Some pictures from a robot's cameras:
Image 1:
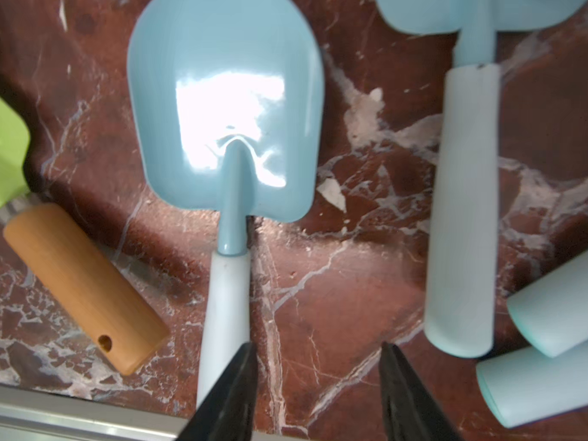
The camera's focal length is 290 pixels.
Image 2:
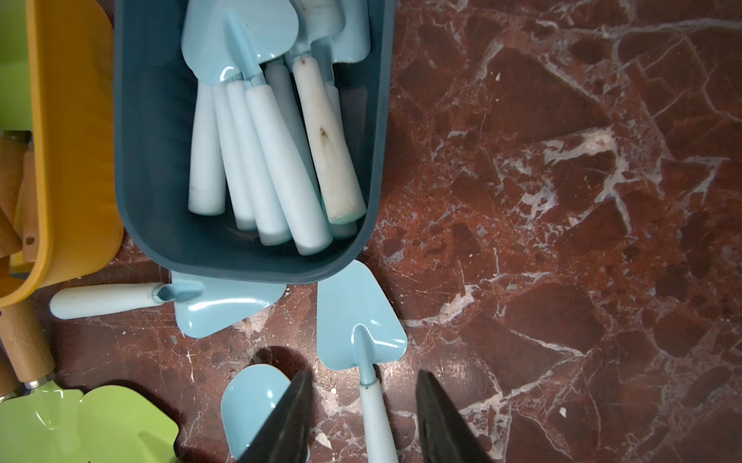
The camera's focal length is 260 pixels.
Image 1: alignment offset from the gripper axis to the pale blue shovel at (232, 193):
left: 4 centimeters, then up: 3 centimeters
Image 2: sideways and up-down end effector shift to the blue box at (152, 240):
left: 14 centimeters, then up: 1 centimeter
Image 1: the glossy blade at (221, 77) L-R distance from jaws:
left: 4 centimeters
